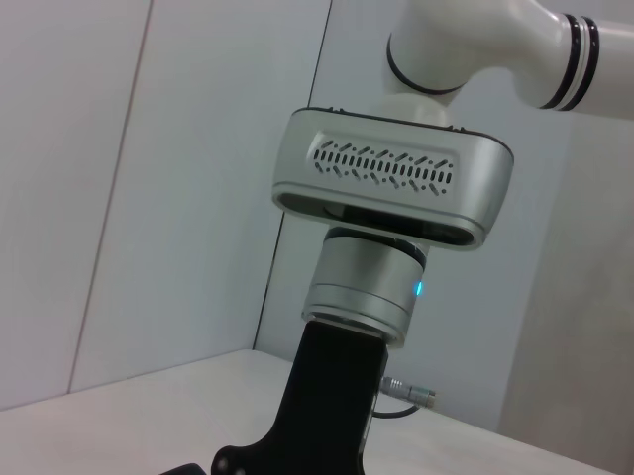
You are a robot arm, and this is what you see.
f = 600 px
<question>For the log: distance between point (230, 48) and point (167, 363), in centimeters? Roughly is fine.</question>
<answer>41 centimeters</answer>
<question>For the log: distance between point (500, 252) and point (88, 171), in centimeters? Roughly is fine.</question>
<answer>61 centimeters</answer>
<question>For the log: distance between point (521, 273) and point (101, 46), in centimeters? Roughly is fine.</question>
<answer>66 centimeters</answer>
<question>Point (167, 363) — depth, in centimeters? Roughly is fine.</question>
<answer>77 centimeters</answer>
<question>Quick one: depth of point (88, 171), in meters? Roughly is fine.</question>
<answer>0.58 meters</answer>
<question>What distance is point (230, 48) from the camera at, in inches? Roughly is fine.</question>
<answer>30 inches</answer>
